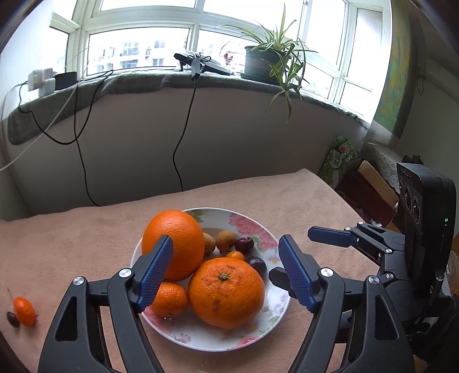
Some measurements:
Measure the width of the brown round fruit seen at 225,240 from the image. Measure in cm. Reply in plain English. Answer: Maybe 2.3 cm.
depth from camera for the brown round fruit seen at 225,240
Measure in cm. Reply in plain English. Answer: Around 20.9 cm.
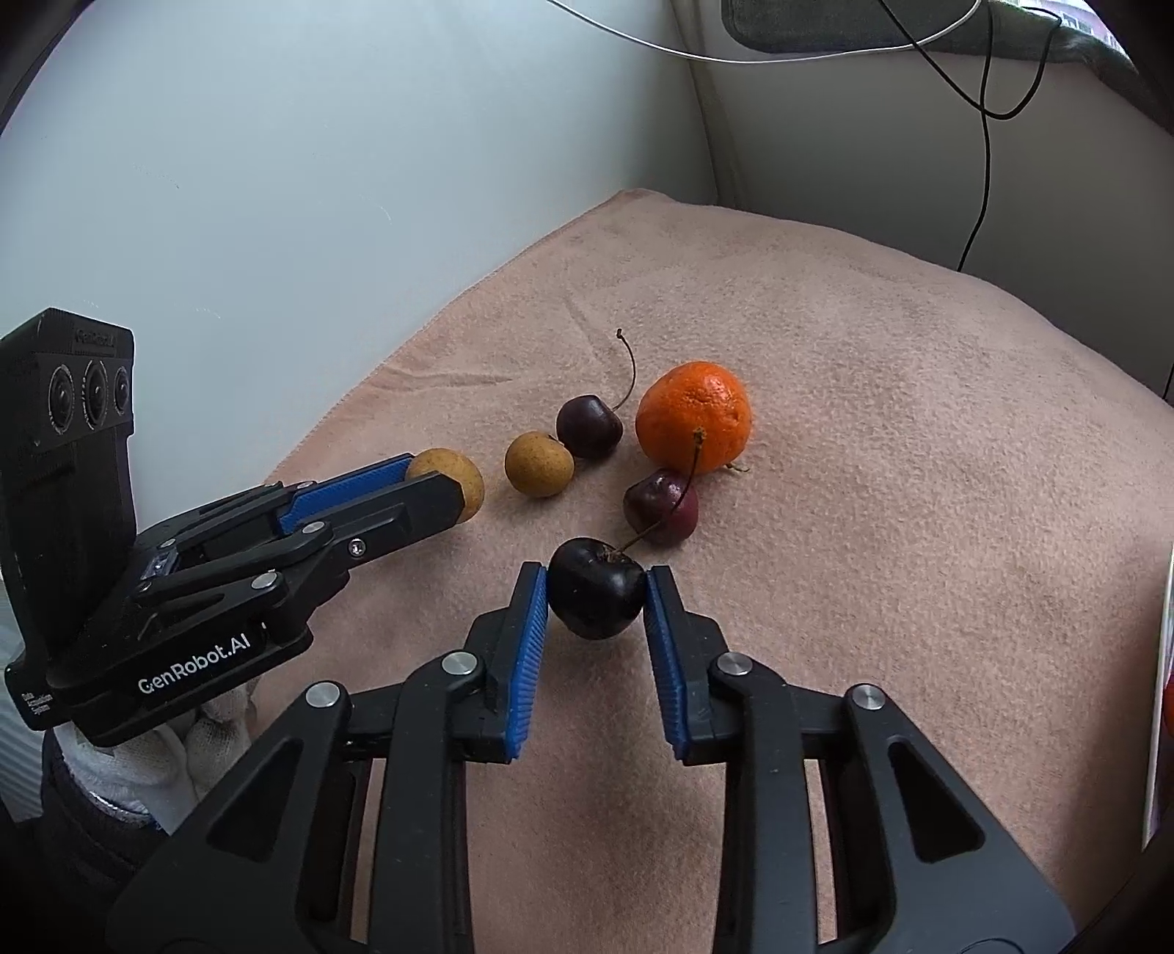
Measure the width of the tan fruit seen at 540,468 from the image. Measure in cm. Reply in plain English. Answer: Maybe 2.6 cm.
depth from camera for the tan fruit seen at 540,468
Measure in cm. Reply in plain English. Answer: Around 16.1 cm.
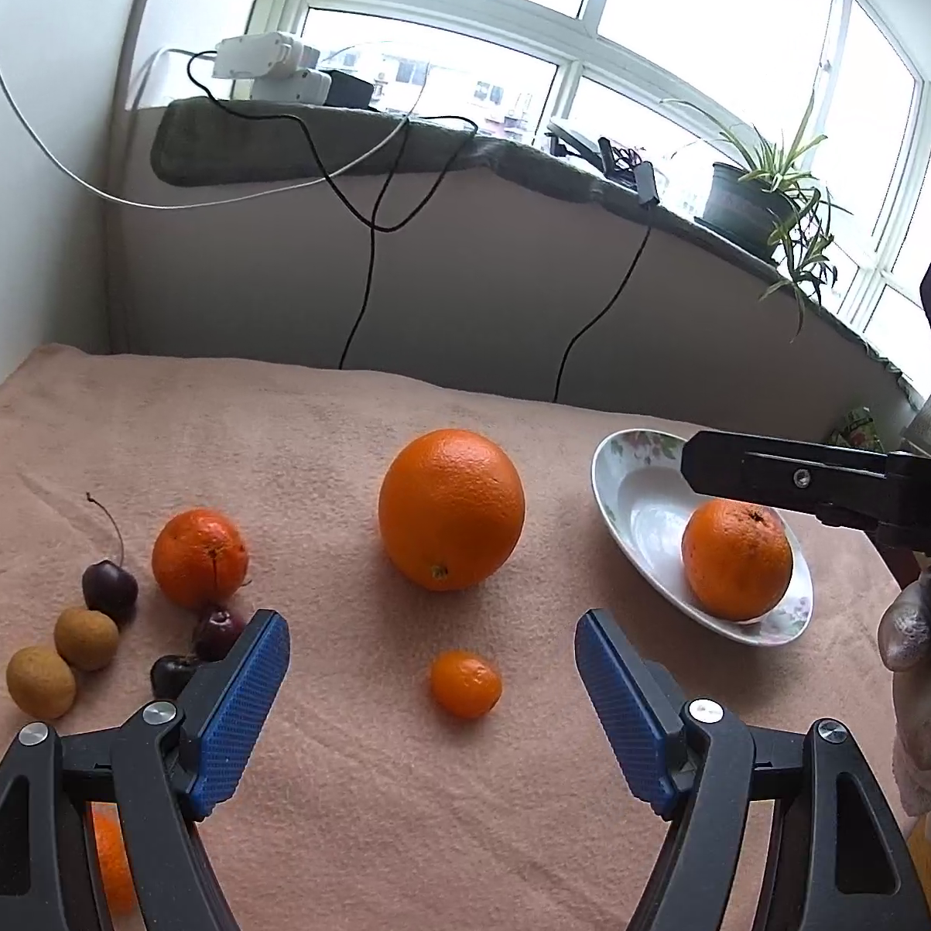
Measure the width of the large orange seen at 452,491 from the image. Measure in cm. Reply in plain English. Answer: Maybe 6.1 cm.
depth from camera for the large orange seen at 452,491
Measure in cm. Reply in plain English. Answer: Around 18.5 cm.
